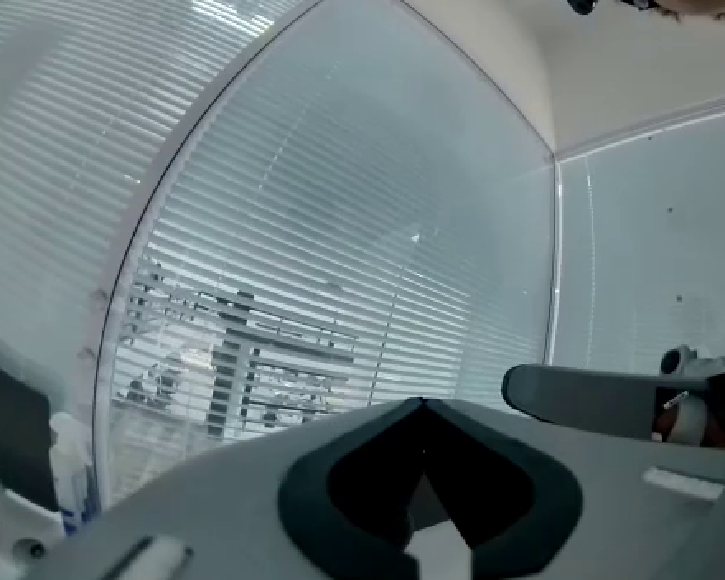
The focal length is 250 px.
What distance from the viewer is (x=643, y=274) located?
1.716ft

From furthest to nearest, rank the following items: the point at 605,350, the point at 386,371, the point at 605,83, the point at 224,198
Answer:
the point at 605,83, the point at 605,350, the point at 386,371, the point at 224,198

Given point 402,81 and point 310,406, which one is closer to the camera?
point 310,406

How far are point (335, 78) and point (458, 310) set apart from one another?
0.649 m

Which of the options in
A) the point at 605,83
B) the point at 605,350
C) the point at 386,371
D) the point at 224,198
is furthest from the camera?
the point at 605,83

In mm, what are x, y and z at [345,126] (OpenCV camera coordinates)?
(-52, -356, 493)

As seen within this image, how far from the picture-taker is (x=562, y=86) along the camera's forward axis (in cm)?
95.9

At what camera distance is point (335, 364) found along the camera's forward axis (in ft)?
1.553

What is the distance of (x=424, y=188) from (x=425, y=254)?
0.169 meters

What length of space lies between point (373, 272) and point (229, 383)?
330 mm

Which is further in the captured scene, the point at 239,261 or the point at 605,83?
the point at 605,83

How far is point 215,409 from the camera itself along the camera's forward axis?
15.13 inches

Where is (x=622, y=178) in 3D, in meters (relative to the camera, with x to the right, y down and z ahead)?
(1.067, -0.483, 0.631)

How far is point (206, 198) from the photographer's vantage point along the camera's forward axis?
0.392 m

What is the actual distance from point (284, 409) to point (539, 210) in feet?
3.575

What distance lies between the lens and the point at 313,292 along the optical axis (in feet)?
1.523

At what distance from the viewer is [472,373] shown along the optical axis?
61.9cm

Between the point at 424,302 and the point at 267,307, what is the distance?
0.332 metres

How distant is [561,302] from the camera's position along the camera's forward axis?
2.635 ft

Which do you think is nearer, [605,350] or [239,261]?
[239,261]

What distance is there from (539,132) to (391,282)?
1.148 metres

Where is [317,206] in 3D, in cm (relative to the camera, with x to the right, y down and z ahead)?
(-9.0, -15.8, 47.1)

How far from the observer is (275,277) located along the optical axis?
17.27 inches
